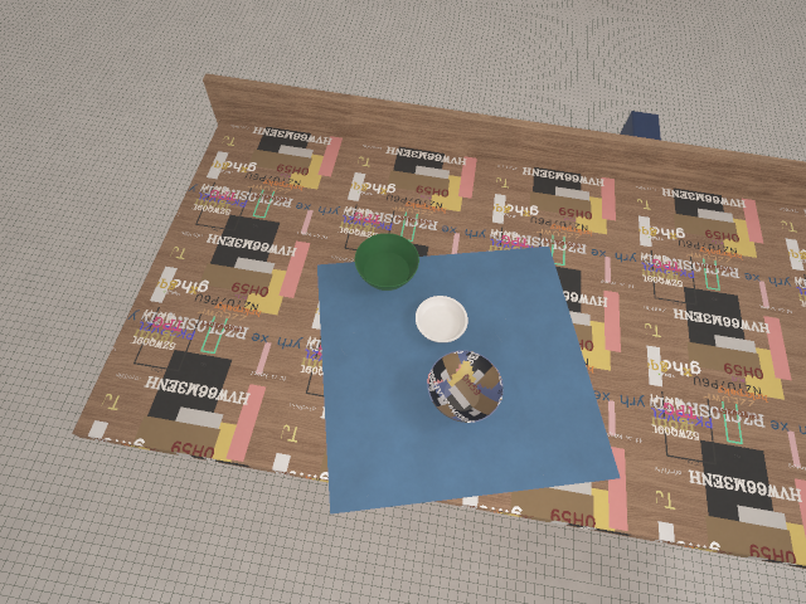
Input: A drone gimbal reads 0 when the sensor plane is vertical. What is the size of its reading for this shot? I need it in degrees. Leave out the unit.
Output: 61
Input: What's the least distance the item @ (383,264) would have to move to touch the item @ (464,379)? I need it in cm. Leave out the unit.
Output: 15
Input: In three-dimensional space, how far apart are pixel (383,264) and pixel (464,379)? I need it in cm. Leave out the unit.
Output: 27
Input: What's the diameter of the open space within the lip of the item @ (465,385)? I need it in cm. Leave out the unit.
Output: 12
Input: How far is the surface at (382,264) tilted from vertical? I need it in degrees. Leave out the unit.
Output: 90
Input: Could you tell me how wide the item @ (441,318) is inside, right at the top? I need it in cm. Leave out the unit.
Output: 8
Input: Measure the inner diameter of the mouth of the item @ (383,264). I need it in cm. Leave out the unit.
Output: 11
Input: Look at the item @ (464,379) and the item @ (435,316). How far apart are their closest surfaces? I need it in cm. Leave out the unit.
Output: 4
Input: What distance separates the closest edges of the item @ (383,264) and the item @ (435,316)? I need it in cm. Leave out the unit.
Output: 4
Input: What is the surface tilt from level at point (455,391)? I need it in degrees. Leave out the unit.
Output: 0
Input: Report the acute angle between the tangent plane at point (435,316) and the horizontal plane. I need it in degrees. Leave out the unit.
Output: 0
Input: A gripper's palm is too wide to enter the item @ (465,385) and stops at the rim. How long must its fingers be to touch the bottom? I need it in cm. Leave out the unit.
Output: 4
